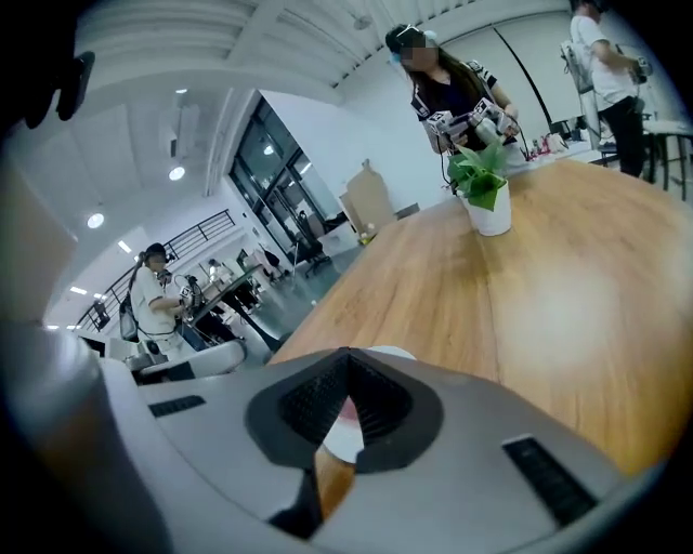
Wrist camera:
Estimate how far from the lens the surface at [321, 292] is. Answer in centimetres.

248.6 centimetres

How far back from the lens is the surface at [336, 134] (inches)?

101.3 inches

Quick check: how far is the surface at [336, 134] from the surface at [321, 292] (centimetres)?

295.1 centimetres

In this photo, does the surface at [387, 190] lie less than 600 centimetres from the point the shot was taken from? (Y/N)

Y

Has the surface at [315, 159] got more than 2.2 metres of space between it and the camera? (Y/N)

Y

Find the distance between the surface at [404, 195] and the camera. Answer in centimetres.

277.3 centimetres

